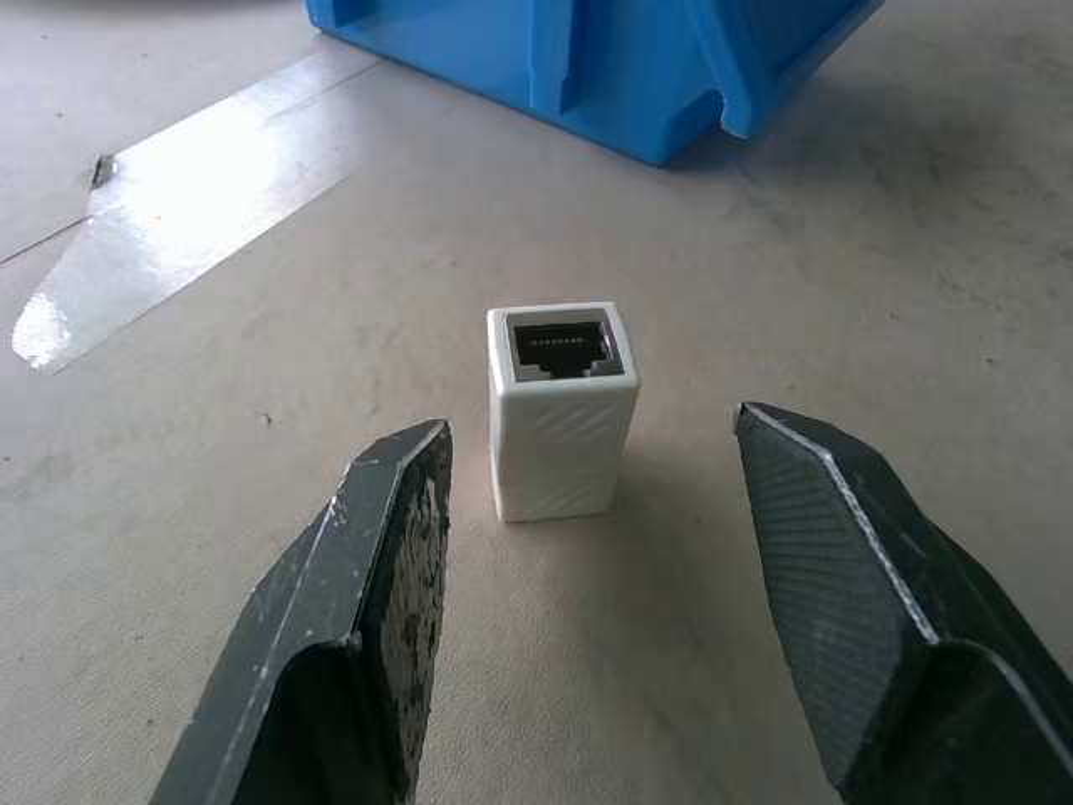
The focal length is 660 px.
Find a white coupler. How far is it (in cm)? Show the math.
Pixel: (562, 410)
Edges: (489, 414), (632, 410)
Size in the image = sqrt((632 - 489)^2 + (414 - 410)^2) = 143 px
Real size ≈ 2.1 cm
Depth = focal length * real size / size in the image = 660 * 2.1 / 143 = 9.7 cm
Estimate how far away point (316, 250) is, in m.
0.162
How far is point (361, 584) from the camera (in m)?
0.062
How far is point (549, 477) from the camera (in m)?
0.107
